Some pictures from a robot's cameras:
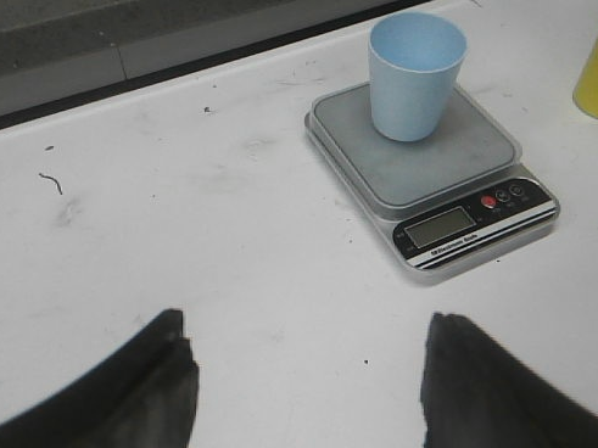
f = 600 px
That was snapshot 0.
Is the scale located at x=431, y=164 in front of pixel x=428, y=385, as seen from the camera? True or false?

False

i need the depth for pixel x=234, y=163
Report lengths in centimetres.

About 53.9 cm

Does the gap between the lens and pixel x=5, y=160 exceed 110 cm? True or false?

False

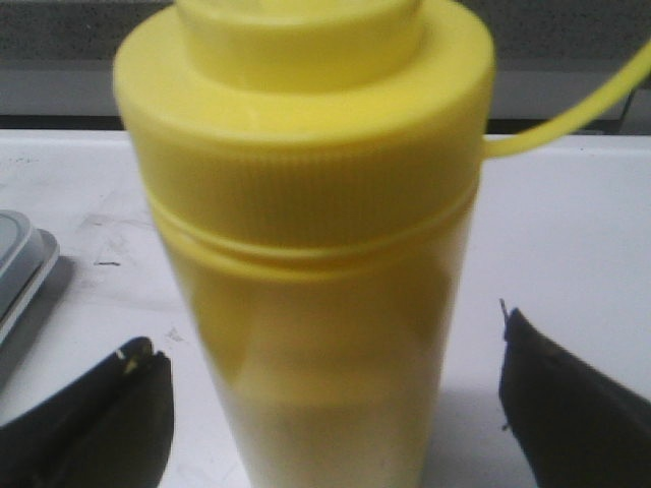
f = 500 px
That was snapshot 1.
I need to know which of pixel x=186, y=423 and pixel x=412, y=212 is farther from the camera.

Pixel x=186, y=423

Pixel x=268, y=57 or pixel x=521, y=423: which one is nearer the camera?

Pixel x=268, y=57

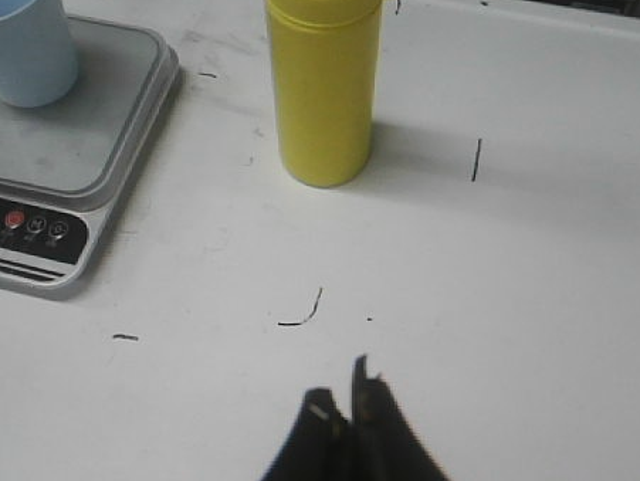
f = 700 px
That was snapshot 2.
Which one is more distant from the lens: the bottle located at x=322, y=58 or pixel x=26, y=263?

Pixel x=26, y=263

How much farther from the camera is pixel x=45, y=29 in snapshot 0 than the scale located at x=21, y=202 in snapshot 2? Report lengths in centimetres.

6.9 cm

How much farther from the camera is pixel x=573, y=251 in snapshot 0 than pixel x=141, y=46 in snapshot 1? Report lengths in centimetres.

38.7 cm

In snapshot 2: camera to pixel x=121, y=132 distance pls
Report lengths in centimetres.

About 45.1 cm

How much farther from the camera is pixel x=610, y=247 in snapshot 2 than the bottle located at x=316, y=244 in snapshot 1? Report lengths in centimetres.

37.3 cm

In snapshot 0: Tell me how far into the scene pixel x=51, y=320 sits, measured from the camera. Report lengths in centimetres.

About 44.0 cm

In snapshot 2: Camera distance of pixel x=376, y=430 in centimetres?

About 9.4 cm

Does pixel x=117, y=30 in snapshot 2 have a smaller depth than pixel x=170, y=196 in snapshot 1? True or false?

False

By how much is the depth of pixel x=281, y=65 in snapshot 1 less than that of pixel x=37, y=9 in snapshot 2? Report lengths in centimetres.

32.5 cm

